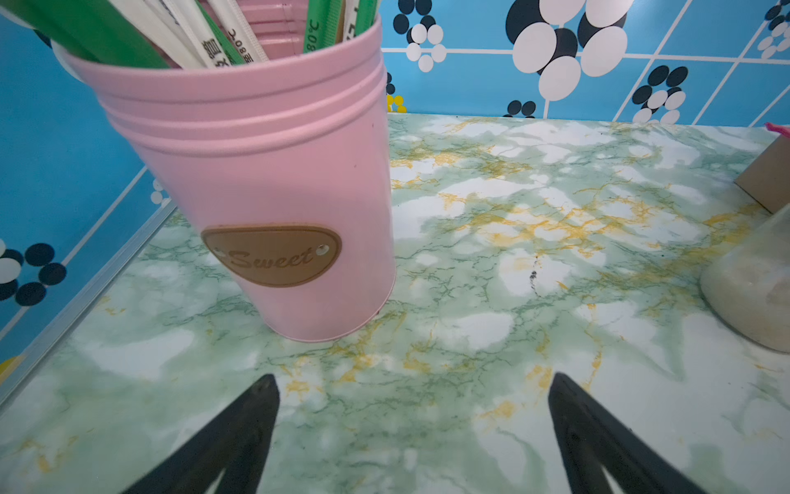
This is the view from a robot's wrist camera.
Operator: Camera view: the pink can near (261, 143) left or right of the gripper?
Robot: Left
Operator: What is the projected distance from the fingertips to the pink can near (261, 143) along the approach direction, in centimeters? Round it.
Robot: 3 cm
